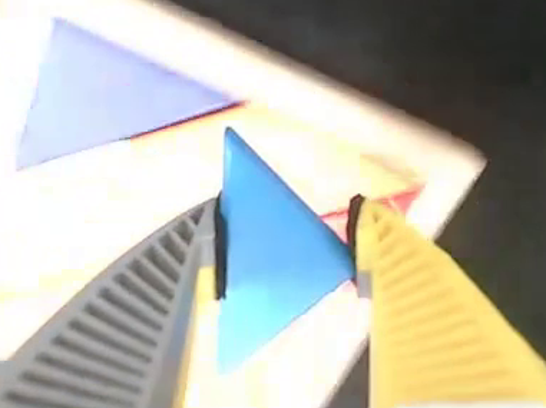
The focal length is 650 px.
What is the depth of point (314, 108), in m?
0.158
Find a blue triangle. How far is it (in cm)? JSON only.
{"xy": [285, 259], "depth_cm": 12.2}
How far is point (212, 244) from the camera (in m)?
0.112
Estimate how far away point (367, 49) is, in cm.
15.3
